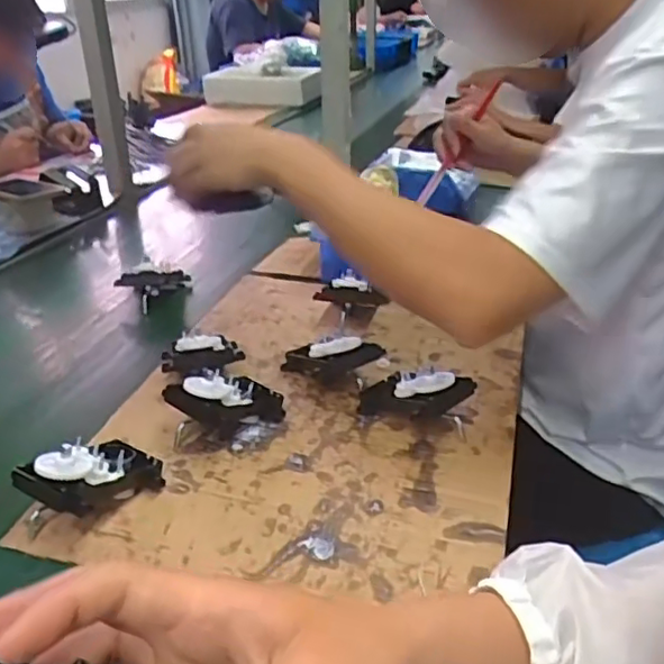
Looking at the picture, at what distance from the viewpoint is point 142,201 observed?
1.399 meters

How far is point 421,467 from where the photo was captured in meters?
0.579

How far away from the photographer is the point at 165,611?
23.3 centimetres

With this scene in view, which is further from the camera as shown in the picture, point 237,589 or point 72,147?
point 72,147

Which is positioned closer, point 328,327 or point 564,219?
point 564,219

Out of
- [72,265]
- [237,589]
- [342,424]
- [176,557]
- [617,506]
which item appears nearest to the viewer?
[237,589]

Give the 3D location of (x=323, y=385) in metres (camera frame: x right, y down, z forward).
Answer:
(-0.009, 0.057, 0.692)

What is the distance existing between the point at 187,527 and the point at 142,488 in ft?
0.204

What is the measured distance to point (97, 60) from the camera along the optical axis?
1378 millimetres

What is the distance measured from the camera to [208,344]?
69.3cm

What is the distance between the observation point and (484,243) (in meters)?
0.540

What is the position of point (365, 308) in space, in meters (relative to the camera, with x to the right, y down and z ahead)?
(0.042, -0.029, 0.812)

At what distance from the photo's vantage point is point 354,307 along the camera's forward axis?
0.812m

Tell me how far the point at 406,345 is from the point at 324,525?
0.975 ft

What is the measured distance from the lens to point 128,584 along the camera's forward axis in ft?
0.755

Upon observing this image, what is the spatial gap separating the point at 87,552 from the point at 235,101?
2413mm

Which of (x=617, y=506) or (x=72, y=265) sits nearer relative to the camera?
(x=617, y=506)

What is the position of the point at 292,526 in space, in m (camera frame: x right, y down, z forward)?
(-0.031, 0.154, 0.520)

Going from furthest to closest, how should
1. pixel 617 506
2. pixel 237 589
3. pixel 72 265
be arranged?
1. pixel 72 265
2. pixel 617 506
3. pixel 237 589

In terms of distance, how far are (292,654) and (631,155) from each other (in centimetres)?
47.8

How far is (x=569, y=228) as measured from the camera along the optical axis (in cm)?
52.7

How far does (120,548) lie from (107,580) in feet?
0.989

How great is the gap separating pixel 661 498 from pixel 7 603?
0.762 metres
